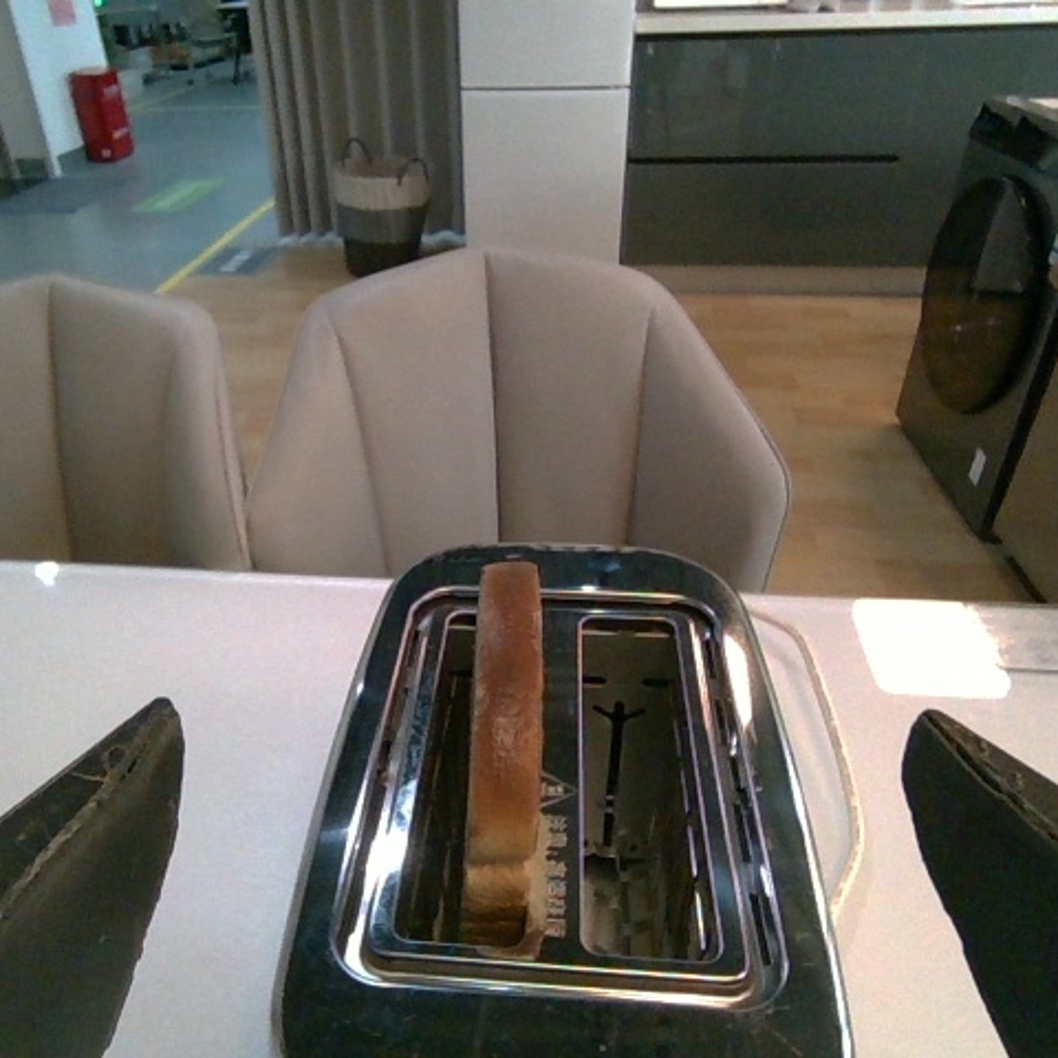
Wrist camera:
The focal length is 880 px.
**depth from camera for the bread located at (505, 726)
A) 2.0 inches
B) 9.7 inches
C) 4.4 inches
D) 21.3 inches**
B) 9.7 inches

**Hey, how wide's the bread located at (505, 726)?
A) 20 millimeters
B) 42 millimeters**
A) 20 millimeters

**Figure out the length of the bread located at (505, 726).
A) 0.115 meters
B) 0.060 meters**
A) 0.115 meters

